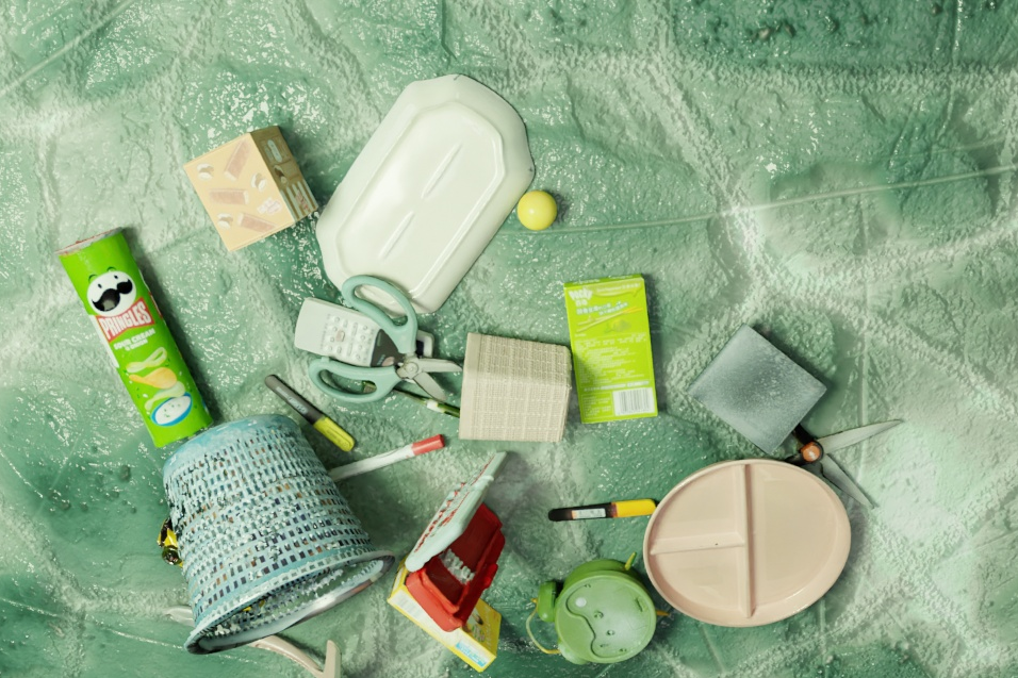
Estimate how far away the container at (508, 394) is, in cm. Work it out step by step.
Endpoints: (461, 387), (571, 387)
Real size ≈ 11.6 cm
Size in the image = 571 - 461 = 110 px
Focal length ≈ 980 px
Distance = focal length * real size / size in the image = 980 * 11.6 / 110 = 103.3 cm
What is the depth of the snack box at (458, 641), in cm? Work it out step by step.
Endpoints: (397, 573), (498, 649)
Real size ≈ 14.6 cm
Size in the image = sqrt((498 - 397)^2 + (649 - 573)^2) = 126 px
Distance = focal length * real size / size in the image = 980 * 14.6 / 126 = 113.6 cm
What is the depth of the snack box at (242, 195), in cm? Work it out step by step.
Endpoints: (205, 211), (297, 165)
Real size ≈ 10.3 cm
Size in the image = sqrt((297 - 205)^2 + (211 - 165)^2) = 103 px
Distance = focal length * real size / size in the image = 980 * 10.3 / 103 = 98.0 cm
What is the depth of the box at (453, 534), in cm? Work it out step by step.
Endpoints: (507, 453), (416, 600)
Real size ≈ 18.2 cm
Size in the image = sqrt((507 - 416)^2 + (600 - 453)^2) = 173 px
Distance = focal length * real size / size in the image = 980 * 18.2 / 173 = 103.1 cm
